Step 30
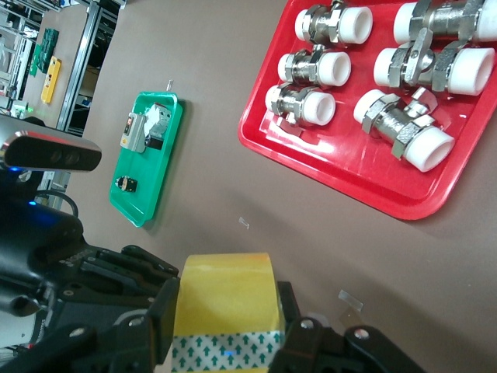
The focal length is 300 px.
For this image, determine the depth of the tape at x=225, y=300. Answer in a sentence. The distance between the camera and the tape at x=225, y=300 comes out to 0.139 m.
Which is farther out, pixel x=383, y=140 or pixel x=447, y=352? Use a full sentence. When pixel x=383, y=140 and pixel x=447, y=352 are compared by camera distance, the farther is pixel x=383, y=140.
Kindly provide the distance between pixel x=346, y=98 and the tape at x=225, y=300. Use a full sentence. The tape at x=225, y=300 lies at a distance from pixel x=346, y=98 of about 0.337 m.
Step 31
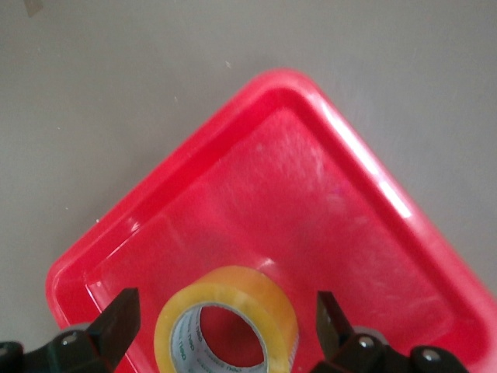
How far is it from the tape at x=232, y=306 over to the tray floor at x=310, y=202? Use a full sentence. Taking depth into account, the tape at x=232, y=306 and the tray floor at x=310, y=202 are 0.105 m apart.
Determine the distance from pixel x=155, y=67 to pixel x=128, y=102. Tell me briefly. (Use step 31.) Pixel x=155, y=67 and pixel x=128, y=102 are 0.045 m apart.
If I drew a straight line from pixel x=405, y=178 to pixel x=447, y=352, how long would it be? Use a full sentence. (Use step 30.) The direct distance between pixel x=405, y=178 and pixel x=447, y=352 works out to 0.171 m.
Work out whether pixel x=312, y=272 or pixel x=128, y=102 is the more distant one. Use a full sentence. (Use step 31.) Of pixel x=312, y=272 and pixel x=128, y=102, the more remote from the camera is pixel x=128, y=102.
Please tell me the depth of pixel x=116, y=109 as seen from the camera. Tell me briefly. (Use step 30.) The camera sees pixel x=116, y=109 at a depth of 1.040 m.
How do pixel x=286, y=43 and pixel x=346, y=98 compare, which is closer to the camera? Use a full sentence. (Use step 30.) Of pixel x=286, y=43 and pixel x=346, y=98, the one in front from the camera's view is pixel x=346, y=98.
